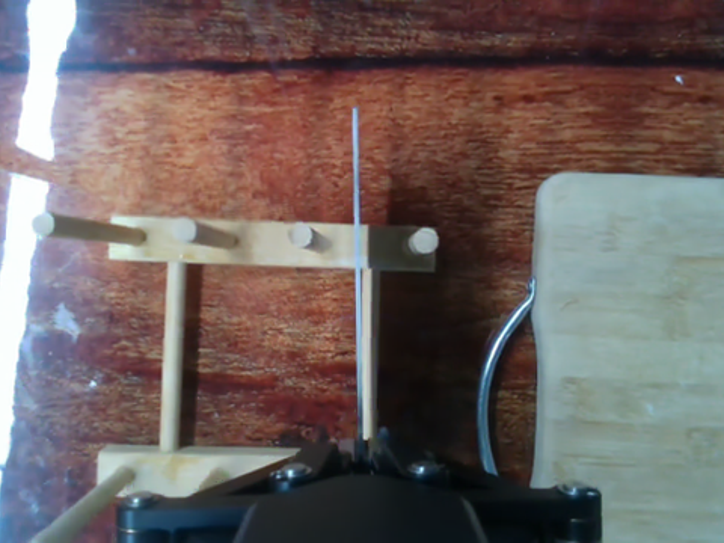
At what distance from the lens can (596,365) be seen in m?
0.32

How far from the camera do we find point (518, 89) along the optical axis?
34.4 centimetres

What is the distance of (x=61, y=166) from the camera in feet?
1.13

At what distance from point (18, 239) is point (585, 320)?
0.921ft

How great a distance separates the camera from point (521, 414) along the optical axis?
0.34 metres

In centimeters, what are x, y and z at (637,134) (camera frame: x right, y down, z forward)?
(13.9, -6.9, 34.3)

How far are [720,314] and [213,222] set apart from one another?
0.24 m

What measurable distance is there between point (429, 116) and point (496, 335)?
11.5 cm

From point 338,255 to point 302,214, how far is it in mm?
36

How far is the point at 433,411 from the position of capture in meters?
0.34

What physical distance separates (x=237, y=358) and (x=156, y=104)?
134mm

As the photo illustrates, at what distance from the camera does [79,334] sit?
1.122 feet

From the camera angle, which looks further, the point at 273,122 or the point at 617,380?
the point at 273,122

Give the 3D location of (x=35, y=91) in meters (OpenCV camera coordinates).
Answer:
(-0.164, -0.090, 0.345)

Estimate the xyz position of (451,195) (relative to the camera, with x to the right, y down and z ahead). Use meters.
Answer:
(0.045, -0.039, 0.343)

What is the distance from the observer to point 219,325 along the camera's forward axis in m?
0.34

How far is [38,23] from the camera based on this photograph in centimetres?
34.6

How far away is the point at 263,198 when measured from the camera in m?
0.34

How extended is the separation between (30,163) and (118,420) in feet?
0.44

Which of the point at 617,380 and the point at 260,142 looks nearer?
the point at 617,380
